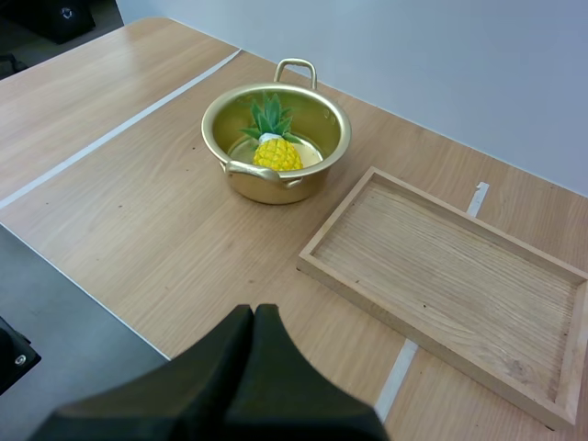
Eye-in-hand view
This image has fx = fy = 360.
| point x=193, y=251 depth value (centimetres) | 37.5 |
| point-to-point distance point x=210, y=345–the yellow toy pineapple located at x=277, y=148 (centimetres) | 32.9 |
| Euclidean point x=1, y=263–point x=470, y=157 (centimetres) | 138.7 |
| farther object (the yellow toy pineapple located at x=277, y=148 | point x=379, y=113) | point x=379, y=113 |
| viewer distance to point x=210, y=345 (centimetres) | 8.5 |
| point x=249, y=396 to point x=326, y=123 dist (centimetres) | 41.6 |
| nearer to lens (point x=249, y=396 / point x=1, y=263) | point x=249, y=396 |
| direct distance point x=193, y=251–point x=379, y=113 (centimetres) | 34.6 |
